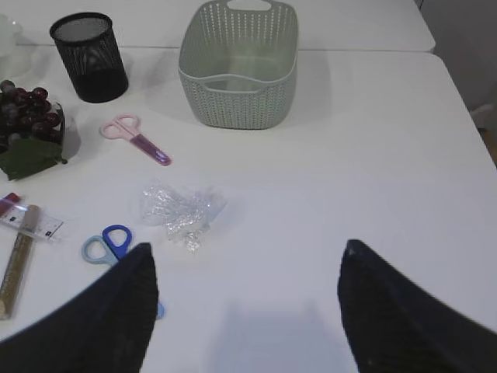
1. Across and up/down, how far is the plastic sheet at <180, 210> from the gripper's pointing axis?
7.2 cm left, 15.3 cm down.
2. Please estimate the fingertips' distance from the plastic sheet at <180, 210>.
33.5 cm.
